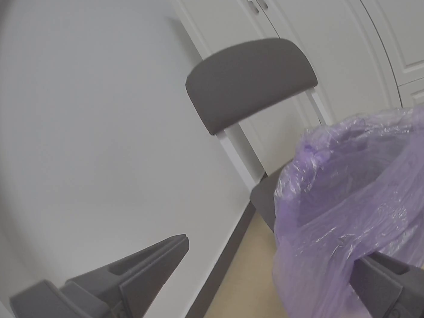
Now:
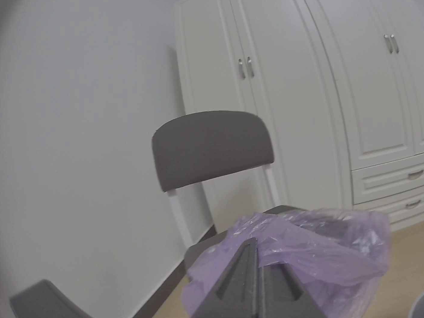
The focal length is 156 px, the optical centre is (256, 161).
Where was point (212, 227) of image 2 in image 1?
[262, 177]
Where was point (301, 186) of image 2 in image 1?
[348, 111]
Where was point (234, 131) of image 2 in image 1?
[269, 58]
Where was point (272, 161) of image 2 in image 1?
[315, 83]
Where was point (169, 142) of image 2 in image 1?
[204, 82]
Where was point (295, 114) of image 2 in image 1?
[325, 34]
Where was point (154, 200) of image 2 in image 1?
[201, 162]
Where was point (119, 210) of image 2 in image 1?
[170, 179]
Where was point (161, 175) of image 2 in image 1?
[206, 118]
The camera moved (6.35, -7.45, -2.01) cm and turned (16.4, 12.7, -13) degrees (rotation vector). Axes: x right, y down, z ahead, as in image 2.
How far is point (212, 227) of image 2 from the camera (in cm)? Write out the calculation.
In image 1: (262, 177)
Lens distortion: small
With the camera's turn undone = (262, 177) rotated by (-16.4, -12.7, 13) degrees = (217, 222)
Parallax in x = 217 - 212 = 5 px, too small to triangulate
Depth by eye ≈ 118.0 cm
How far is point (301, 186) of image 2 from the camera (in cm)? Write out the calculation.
In image 1: (348, 111)
Lens distortion: too large to triangulate
Depth by eye ≈ 75.9 cm
